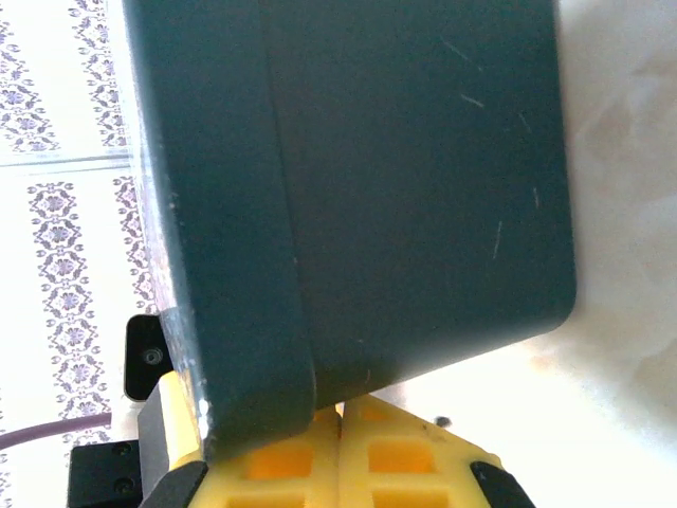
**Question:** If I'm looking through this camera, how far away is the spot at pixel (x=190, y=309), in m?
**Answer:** 0.055

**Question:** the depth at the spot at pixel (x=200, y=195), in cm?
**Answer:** 5.4

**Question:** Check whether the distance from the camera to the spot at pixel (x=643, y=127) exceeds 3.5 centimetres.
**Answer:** Yes.

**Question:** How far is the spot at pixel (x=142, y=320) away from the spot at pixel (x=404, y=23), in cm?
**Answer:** 17.6

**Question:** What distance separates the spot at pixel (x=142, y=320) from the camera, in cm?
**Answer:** 19.3

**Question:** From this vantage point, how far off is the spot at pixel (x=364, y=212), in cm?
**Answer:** 6.5

